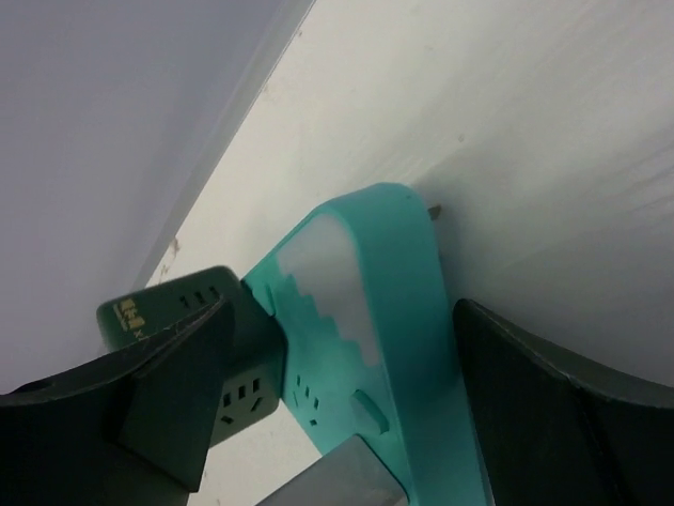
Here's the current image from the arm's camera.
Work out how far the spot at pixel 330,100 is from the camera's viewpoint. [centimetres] about 18.3 centimetres
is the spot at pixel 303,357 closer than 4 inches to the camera no
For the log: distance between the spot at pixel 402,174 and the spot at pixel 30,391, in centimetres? about 12.8 centimetres
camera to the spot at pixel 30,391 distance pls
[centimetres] about 7.0 centimetres
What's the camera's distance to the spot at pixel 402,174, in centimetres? about 15.9 centimetres
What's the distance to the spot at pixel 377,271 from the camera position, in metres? about 0.108 metres
